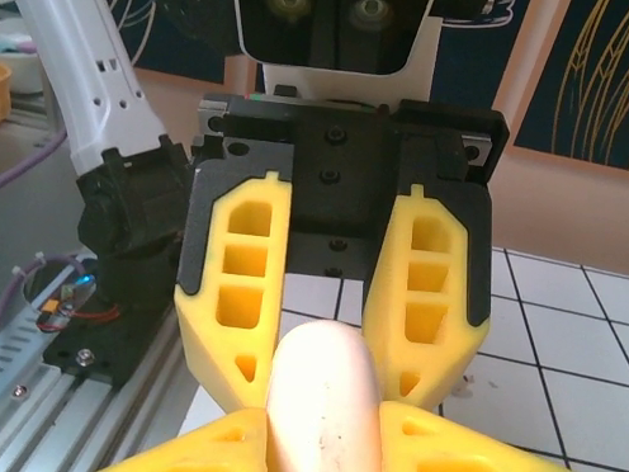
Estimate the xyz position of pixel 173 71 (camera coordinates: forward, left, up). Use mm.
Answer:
(673, 190, 220)

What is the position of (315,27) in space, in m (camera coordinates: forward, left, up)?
(0.122, 0.000, 0.050)

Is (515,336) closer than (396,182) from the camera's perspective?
No

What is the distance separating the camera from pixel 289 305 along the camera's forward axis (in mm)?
508

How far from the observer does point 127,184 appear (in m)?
0.353

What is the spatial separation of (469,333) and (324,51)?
7.9 cm

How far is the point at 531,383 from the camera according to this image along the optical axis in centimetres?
45.7

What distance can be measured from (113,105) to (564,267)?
558 mm

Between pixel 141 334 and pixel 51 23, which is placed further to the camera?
pixel 141 334

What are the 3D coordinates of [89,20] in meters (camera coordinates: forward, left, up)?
(0.353, 0.159, 0.151)

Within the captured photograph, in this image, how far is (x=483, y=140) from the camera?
0.528ft

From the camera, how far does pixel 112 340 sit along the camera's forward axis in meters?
0.409

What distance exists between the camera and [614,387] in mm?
469

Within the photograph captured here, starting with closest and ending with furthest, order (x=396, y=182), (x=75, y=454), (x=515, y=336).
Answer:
(x=396, y=182), (x=75, y=454), (x=515, y=336)

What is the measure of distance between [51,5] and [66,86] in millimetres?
54

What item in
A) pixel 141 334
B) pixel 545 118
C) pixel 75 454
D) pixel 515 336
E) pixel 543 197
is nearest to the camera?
pixel 75 454

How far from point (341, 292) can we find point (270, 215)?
1.320ft

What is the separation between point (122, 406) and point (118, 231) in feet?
0.433

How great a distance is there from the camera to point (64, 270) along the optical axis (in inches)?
19.13

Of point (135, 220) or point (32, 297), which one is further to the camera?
point (32, 297)

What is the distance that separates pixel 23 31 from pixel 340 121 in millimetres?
986

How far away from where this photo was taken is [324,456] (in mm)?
78

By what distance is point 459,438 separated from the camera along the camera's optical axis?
74 millimetres
